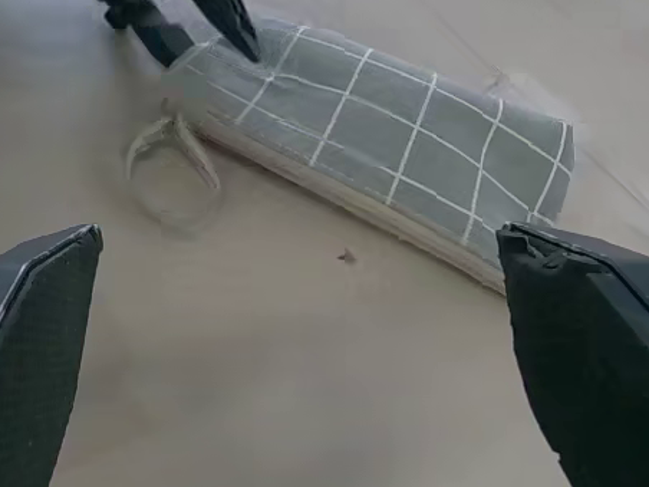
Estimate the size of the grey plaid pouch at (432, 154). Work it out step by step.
Actual size ≈ 21.0 cm
Edges: (212, 40), (555, 218)
Size in pixels = sqrt((555 - 212)^2 + (218 - 40)^2) = 386 px
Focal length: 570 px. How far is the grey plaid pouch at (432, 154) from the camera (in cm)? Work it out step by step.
Distance from the camera = focal length * actual size / size in pixels = 570 * 21.0 / 386 = 31.0 cm
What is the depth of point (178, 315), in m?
0.224
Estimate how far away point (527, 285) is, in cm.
8.8
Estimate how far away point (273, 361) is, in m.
0.219
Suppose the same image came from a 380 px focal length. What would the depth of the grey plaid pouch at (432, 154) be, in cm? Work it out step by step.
Distance from the camera = focal length * actual size / size in pixels = 380 * 21.0 / 386 = 20.7 cm
